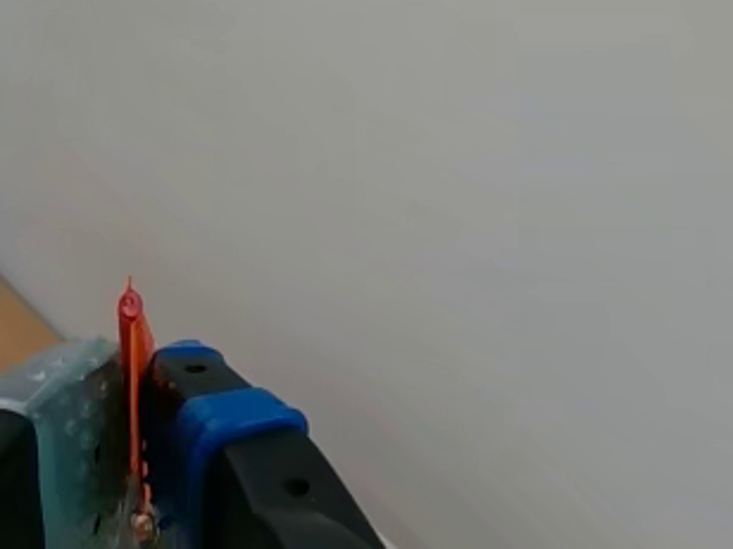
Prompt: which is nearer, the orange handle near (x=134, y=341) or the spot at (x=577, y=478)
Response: The orange handle near (x=134, y=341) is nearer the lens.

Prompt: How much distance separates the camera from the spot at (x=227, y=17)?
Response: Close to 31.7 inches.

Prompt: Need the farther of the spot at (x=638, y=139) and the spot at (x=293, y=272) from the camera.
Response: I'd go with the spot at (x=293, y=272).

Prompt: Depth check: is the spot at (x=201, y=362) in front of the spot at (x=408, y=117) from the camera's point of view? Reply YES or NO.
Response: YES

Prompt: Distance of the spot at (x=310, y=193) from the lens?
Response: It's about 30.8 inches away.

